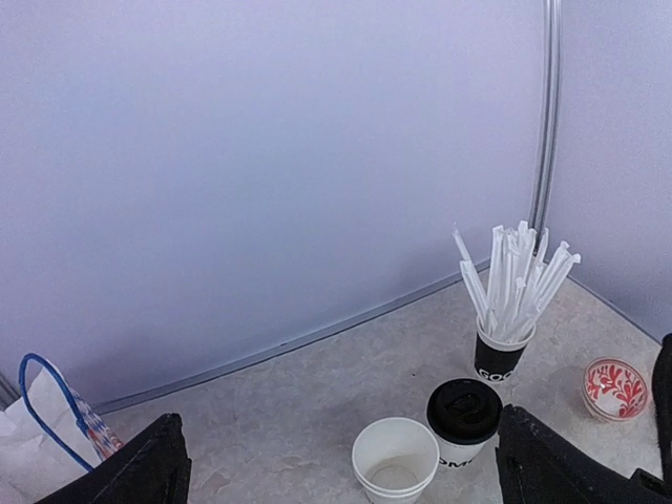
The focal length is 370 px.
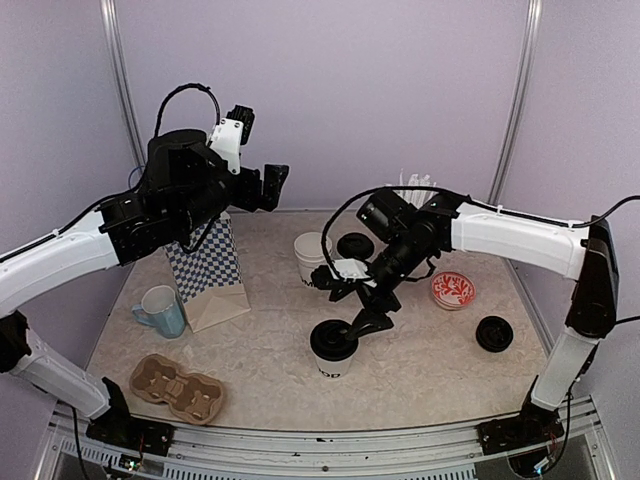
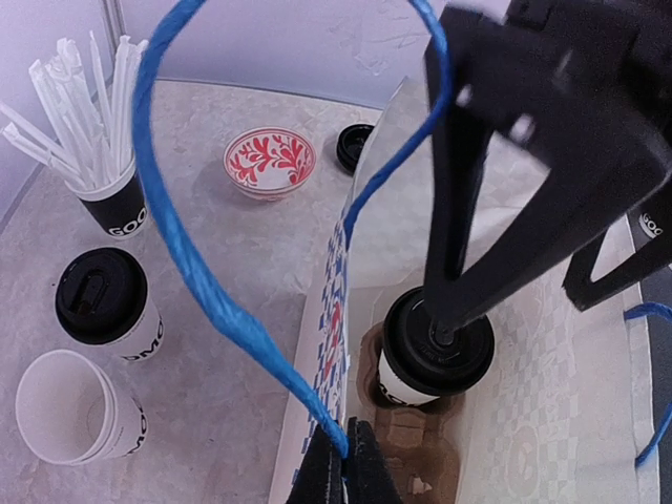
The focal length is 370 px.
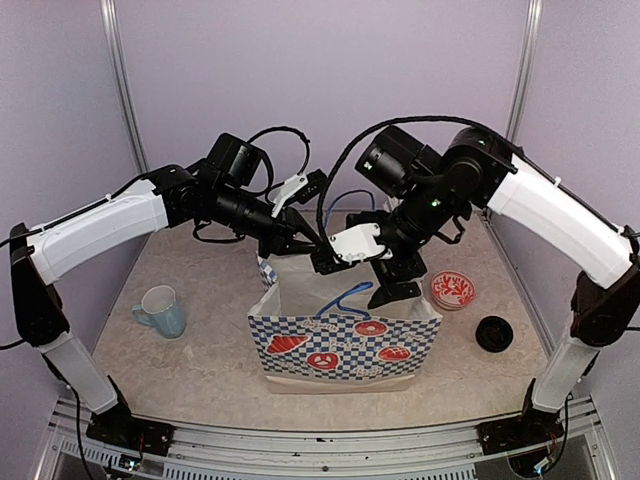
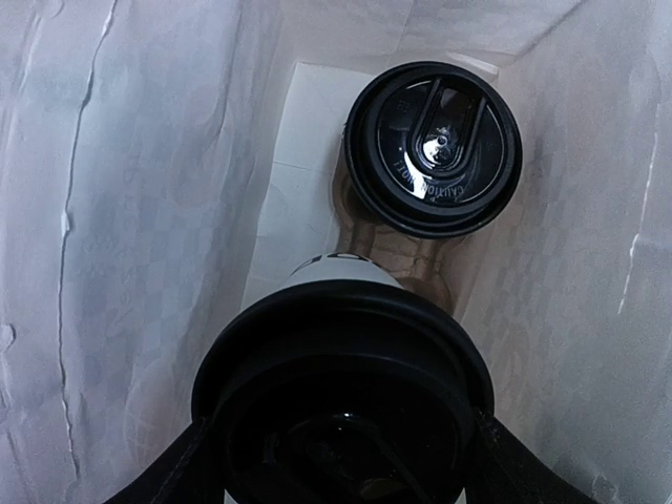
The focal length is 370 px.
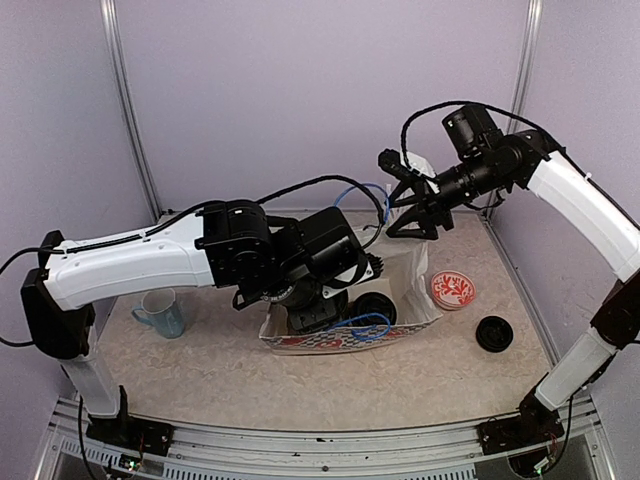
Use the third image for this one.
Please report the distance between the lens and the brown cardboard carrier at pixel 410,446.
Roughly 12.2 inches

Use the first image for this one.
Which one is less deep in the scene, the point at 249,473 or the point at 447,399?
The point at 447,399

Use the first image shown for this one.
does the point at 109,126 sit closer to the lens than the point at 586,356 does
Yes

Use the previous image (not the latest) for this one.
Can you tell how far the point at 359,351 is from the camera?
Roughly 3.1 inches

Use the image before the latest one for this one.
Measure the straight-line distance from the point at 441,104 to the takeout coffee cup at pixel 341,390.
Roughly 6.0 inches

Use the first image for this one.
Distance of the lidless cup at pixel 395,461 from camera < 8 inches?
No

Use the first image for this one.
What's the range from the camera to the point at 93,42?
Roughly 13.0 inches

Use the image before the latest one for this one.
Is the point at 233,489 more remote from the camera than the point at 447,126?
No

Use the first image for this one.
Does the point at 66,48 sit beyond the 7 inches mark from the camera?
Yes

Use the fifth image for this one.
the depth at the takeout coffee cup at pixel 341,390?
Roughly 3.2 inches

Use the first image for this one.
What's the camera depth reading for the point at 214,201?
Roughly 19.6 inches

